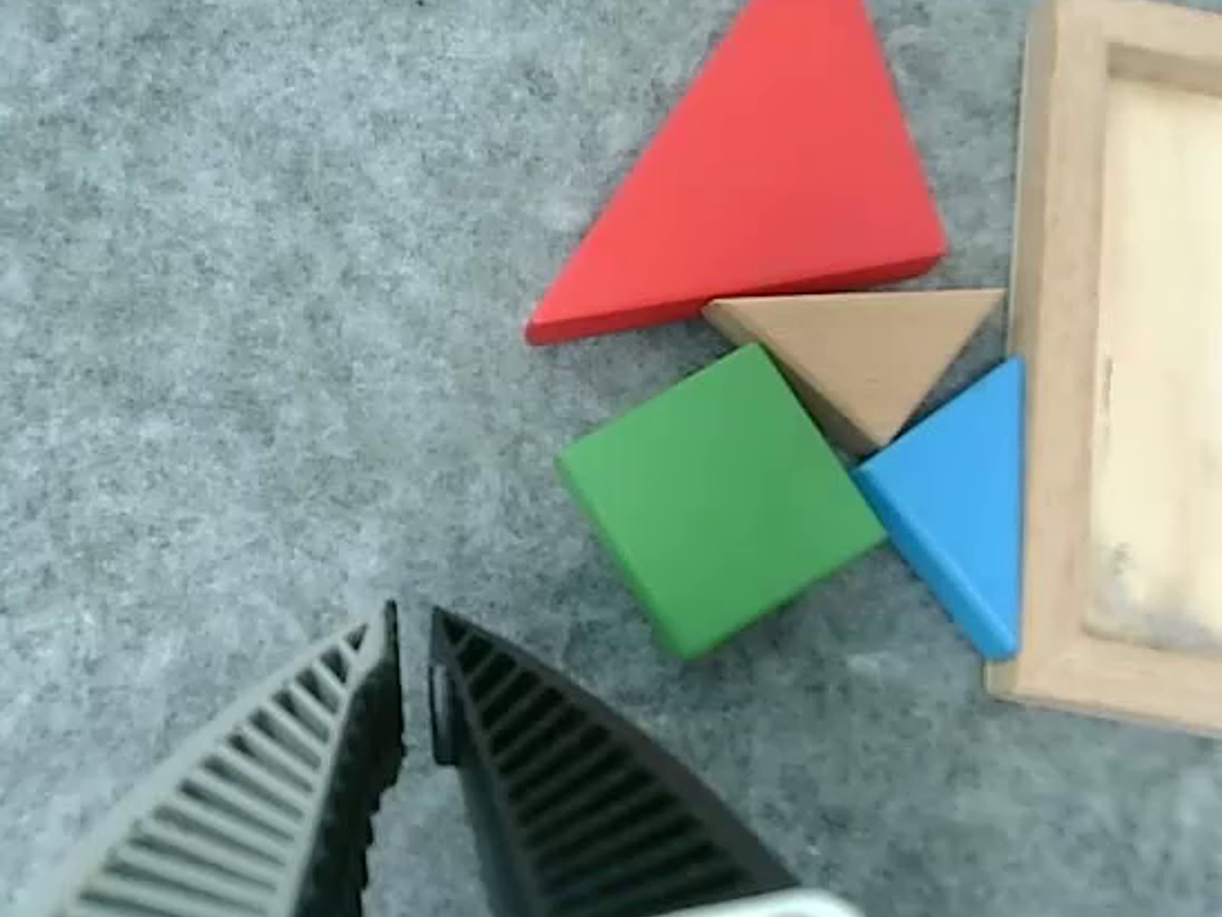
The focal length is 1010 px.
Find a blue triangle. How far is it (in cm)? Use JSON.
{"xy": [946, 485], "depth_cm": 16.0}
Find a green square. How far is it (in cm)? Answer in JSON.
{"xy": [714, 489], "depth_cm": 15.5}
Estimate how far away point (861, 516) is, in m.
0.157
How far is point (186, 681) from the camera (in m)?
0.159
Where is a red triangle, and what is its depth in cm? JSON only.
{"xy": [783, 184], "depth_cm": 16.5}
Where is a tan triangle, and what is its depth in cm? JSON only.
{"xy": [861, 360], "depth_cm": 16.1}
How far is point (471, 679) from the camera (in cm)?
11.8
